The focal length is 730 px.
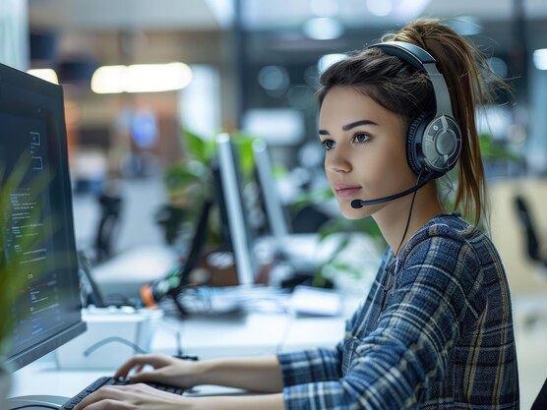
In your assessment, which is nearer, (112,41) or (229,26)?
(229,26)

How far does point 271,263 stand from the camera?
106 inches

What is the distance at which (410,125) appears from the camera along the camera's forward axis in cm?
108

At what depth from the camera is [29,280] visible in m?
1.02

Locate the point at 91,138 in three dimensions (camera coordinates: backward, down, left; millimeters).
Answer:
(-10537, -970, 2645)

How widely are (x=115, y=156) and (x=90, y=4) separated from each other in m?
3.94

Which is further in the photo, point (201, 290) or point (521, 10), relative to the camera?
point (521, 10)

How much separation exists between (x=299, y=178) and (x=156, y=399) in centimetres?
624

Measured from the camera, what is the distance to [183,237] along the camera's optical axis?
273 cm

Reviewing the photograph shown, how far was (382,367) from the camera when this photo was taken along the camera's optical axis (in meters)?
0.83

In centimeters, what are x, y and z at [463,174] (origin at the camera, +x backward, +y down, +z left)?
(-117, -5, -31)

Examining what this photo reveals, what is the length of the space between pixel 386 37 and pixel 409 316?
24.2 inches

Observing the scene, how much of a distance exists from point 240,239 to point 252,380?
0.86 m

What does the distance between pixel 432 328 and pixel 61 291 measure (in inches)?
23.7

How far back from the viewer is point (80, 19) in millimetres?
7288

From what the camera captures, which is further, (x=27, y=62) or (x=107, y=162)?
(x=107, y=162)

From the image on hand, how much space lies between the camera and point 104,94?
431 inches

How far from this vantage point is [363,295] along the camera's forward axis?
7.56 ft

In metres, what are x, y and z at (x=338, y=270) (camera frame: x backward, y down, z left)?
(-2.49, 0.22, -0.22)

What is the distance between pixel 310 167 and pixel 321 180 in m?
0.29

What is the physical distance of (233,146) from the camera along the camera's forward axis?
226 centimetres

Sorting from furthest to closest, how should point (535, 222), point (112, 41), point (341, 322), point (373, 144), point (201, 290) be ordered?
point (112, 41)
point (535, 222)
point (201, 290)
point (341, 322)
point (373, 144)

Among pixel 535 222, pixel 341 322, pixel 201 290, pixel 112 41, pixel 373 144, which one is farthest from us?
pixel 112 41
